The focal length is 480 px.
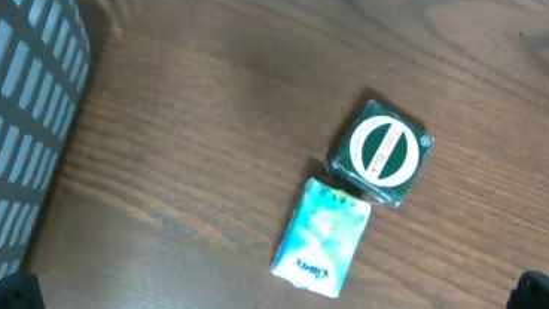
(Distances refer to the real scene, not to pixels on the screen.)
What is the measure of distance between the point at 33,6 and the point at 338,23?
0.840ft

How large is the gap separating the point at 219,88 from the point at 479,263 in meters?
0.257

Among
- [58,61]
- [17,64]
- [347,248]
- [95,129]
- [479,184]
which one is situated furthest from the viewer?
[479,184]

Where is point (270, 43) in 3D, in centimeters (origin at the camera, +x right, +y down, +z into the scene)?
(-0.4, -9.6, 41.3)

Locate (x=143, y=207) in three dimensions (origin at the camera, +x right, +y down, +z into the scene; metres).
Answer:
(-0.102, 0.041, 0.377)

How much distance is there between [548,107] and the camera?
1.412 feet

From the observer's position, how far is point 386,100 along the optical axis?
1.361 feet

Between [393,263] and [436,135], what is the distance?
11.5 centimetres

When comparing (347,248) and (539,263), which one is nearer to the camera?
(347,248)

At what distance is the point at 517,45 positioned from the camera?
0.439 metres

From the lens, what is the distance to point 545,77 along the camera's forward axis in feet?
1.429

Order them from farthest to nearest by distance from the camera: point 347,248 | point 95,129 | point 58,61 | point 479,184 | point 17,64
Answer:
point 479,184 > point 95,129 > point 347,248 > point 58,61 > point 17,64

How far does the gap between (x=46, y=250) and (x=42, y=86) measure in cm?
14.5

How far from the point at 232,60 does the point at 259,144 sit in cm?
7.6

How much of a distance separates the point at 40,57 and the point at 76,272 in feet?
0.575

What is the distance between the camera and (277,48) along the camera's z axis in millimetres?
413

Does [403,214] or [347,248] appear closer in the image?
[347,248]

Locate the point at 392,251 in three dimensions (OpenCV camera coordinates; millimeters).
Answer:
(94, 78, 392)

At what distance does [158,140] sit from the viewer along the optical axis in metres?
0.387

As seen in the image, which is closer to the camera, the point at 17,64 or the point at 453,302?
the point at 17,64

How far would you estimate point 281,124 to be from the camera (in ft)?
1.316

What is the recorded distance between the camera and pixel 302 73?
16.18 inches

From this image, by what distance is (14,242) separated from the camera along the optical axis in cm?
31.2
